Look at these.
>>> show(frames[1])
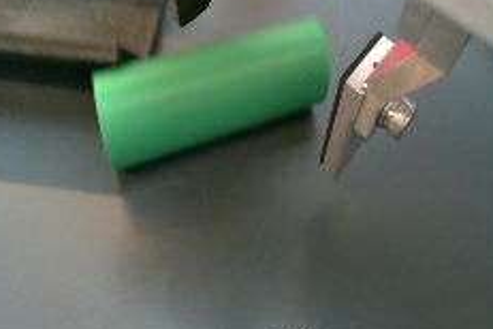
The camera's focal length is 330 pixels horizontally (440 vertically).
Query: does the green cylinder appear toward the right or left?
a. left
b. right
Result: a
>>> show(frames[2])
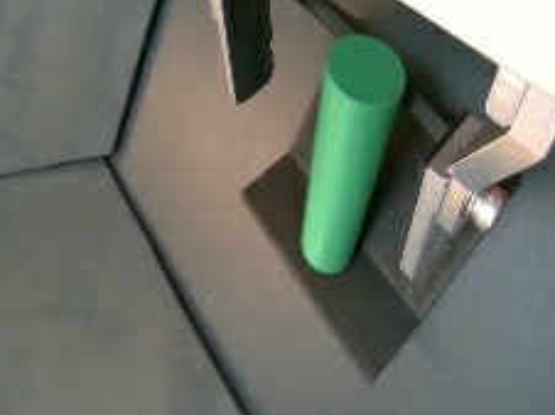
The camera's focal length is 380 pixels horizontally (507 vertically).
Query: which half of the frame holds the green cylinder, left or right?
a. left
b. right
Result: b
